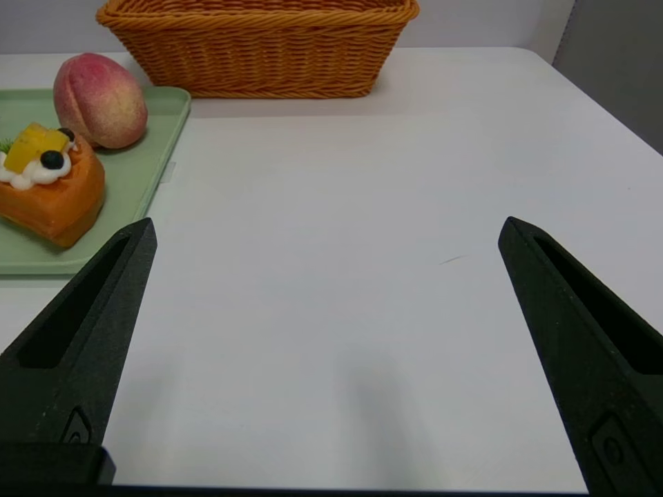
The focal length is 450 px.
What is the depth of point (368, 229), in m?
0.299
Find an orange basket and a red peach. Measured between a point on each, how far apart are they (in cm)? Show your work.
Orange basket: at (230, 49), depth ≈ 41.0 cm
Red peach: at (98, 94), depth ≈ 33.8 cm
Difference in the image plane ≈ 11.3 cm
Depth difference = 41.0 - 33.8 = 7.2 cm
Straight-line distance = √(difference in the image plane² + depth difference²) = √(11.3² + 7.2²) = 13.4 cm
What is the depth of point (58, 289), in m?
0.262
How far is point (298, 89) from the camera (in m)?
0.454
